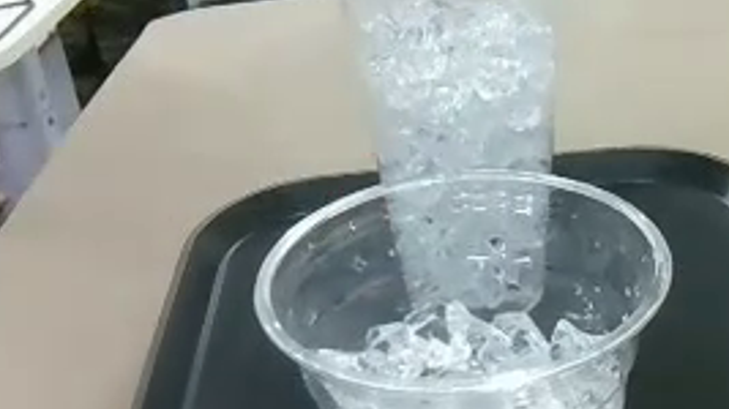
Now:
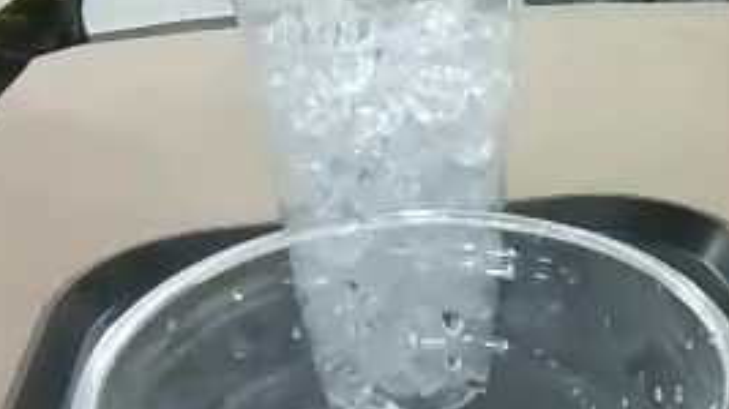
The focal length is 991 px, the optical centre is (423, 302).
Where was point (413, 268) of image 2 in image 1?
[473, 209]
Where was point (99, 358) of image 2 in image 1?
[269, 265]
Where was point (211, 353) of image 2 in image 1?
[337, 264]
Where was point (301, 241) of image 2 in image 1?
[395, 191]
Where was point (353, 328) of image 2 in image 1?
[430, 249]
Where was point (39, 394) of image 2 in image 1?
[185, 309]
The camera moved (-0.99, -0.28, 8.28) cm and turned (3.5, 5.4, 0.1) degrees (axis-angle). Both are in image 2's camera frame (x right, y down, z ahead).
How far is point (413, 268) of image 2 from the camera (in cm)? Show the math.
In image 1: (473, 209)
Lens distortion: small
Without the rotation = (473, 209) rotated by (-3.5, -5.4, -0.1) degrees = (379, 270)
Disparity in x = 379 - 413 = -34 px
Pixels from centre = 379 - 423 = -44 px
Depth = (focal length · move right - pixels from centre · move ahead) / disparity = (991 · (-0.99) - (-44) · 8.28) / (-34) = (-981.09 - (-364.32)) / (-34) = -616.77 / (-34) = 18.1 cm
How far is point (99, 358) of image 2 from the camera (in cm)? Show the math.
In image 1: (269, 265)
Lens distortion: too large to triangulate
Depth by eye ≈ 13.7 cm
